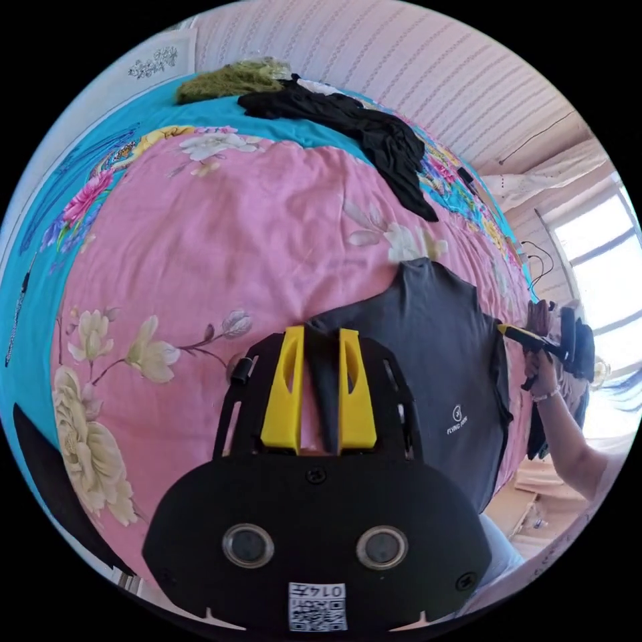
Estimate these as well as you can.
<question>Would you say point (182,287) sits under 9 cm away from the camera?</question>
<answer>no</answer>
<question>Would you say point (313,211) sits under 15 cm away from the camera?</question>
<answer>no</answer>
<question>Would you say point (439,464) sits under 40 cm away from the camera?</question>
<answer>yes</answer>
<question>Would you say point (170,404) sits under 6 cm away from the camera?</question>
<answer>no</answer>
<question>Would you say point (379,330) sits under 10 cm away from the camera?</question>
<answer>no</answer>
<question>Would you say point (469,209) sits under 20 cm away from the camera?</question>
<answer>no</answer>
